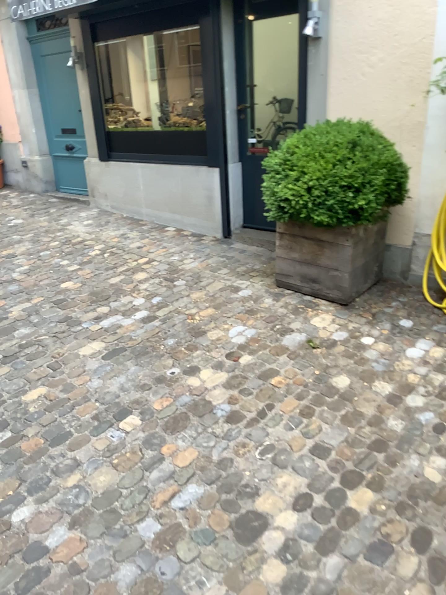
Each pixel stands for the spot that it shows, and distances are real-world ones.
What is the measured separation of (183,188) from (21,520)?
3.56 metres

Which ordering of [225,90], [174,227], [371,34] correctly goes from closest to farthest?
[371,34]
[225,90]
[174,227]

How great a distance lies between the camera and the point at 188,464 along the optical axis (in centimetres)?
201

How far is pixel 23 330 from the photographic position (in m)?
3.09

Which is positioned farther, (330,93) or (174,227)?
(174,227)

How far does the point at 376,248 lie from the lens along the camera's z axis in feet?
11.5

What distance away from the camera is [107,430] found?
2215 millimetres

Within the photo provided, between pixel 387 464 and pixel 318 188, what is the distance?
165 centimetres

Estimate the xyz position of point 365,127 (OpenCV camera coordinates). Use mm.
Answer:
(907, -1037, 3125)

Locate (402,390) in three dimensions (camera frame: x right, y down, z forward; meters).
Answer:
(0.90, 0.50, 2.45)

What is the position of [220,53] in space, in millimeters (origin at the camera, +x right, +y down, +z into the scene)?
(-12, -2028, 4199)

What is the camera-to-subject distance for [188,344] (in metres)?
2.89

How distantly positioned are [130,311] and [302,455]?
1663mm

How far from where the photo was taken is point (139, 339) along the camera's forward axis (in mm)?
2961

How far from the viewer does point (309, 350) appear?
2.80m

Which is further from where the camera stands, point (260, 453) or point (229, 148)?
point (229, 148)

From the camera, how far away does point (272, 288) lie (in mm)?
3570

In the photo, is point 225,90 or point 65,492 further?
point 225,90

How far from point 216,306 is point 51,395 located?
4.14 ft

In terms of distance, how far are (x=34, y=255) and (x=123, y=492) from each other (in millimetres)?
2945

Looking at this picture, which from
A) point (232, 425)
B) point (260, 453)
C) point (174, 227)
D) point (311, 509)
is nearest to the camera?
point (311, 509)

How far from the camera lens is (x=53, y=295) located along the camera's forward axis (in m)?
3.56

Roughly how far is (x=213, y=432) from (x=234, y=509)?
42 centimetres
